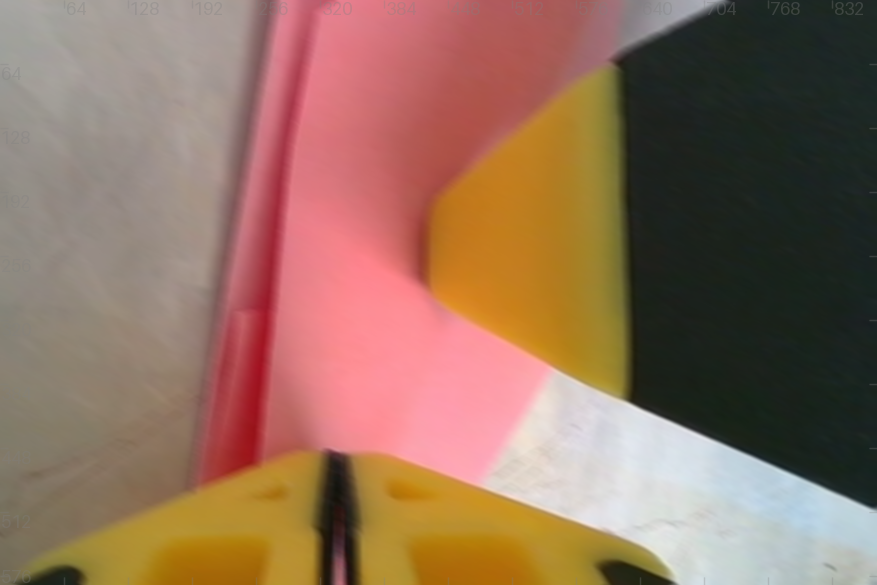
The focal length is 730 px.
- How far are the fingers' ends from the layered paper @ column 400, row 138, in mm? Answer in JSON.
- {"value_mm": 51}
